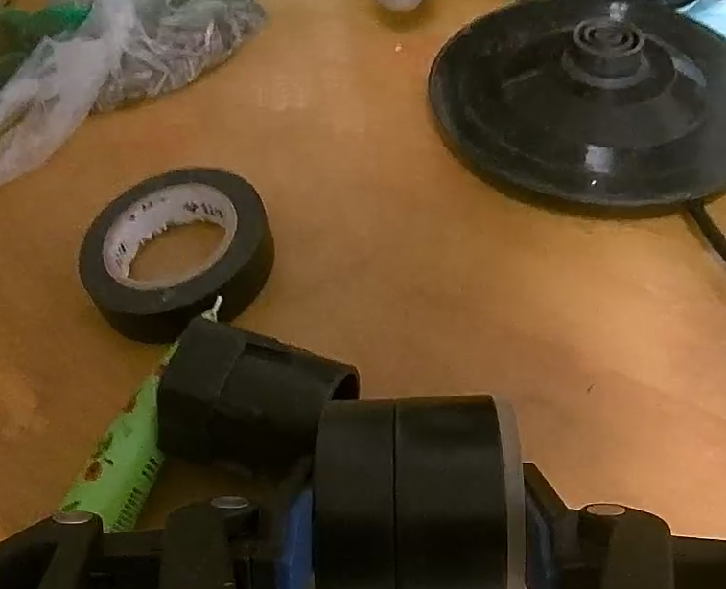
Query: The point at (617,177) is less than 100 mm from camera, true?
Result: no
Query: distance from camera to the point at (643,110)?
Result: about 264 mm
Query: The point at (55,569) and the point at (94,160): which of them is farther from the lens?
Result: the point at (94,160)
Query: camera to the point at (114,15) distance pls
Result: about 345 mm
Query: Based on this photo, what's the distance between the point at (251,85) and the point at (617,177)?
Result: about 184 mm
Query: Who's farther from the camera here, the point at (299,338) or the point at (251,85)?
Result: the point at (251,85)
